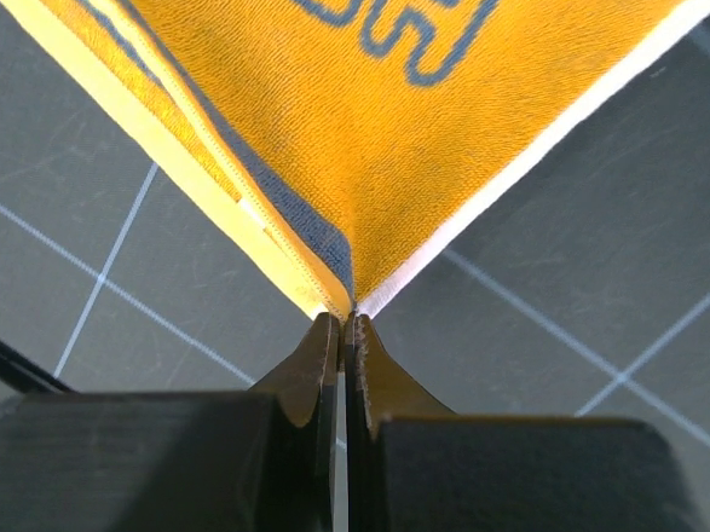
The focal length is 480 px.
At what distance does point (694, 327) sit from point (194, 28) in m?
0.221

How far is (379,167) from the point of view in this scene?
17.0cm

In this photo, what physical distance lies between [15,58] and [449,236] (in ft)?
0.650

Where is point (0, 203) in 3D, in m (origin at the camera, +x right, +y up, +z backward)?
(-0.170, 0.030, -0.224)

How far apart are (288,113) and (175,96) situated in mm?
47

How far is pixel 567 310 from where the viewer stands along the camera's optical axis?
0.192 meters

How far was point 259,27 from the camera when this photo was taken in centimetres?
16.5

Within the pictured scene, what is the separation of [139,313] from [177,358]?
0.093 feet

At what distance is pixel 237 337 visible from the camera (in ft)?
0.733

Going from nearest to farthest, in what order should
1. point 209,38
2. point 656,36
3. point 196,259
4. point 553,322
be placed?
point 656,36 < point 209,38 < point 553,322 < point 196,259

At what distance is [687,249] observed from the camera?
177mm

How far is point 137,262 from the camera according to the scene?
0.221 metres

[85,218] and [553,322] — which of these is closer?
[553,322]

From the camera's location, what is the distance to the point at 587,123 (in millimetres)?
170

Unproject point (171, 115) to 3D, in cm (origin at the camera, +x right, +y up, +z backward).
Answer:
(-7.3, 6.0, -18.7)

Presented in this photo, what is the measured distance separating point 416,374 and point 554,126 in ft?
0.383

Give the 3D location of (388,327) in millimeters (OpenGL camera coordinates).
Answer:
(15, -27, -208)

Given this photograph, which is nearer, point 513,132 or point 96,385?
point 513,132

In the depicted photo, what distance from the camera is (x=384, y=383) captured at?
89 millimetres

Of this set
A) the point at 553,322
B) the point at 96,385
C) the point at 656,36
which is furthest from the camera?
the point at 96,385

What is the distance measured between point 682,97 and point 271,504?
187 mm

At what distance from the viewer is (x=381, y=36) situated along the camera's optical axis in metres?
0.161
